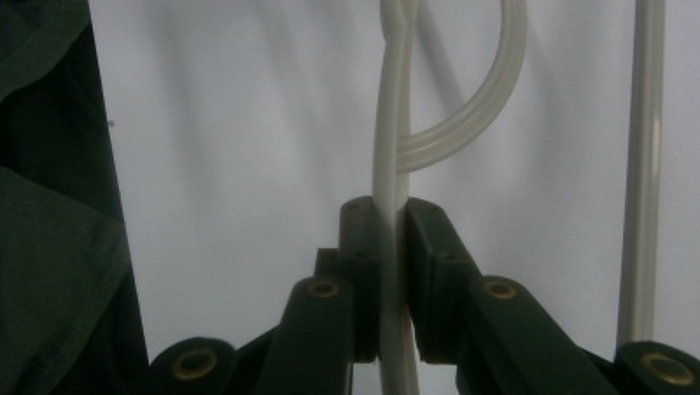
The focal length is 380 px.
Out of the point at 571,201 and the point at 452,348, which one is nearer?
the point at 452,348

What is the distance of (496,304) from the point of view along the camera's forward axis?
65 millimetres

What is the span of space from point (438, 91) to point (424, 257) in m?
0.129

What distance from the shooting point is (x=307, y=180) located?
183 millimetres

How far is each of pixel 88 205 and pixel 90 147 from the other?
0.040 m

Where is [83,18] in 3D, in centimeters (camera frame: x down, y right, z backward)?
(-12.6, -18.8, -26.8)

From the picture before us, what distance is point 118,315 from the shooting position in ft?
0.810

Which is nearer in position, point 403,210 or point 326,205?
point 403,210

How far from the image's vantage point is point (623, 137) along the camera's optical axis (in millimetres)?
177

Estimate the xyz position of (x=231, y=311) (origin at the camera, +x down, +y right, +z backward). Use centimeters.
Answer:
(5.3, -5.4, -17.5)

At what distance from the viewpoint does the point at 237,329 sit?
174 mm

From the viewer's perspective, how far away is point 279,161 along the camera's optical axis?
0.607ft

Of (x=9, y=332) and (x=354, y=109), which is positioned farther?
(x=9, y=332)

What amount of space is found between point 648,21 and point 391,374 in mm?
209

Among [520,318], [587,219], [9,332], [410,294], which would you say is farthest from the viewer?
[9,332]

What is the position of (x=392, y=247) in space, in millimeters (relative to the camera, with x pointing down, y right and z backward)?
(12, 10, -88)

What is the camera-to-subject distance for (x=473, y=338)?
66 mm

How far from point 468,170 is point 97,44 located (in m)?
0.201

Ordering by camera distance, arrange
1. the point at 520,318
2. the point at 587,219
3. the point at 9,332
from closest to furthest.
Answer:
the point at 520,318 < the point at 587,219 < the point at 9,332

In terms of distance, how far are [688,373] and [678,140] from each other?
6.69 inches

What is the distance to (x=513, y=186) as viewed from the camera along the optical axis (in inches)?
6.95

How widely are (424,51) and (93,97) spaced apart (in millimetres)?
226

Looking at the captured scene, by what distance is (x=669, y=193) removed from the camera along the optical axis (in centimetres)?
17.2
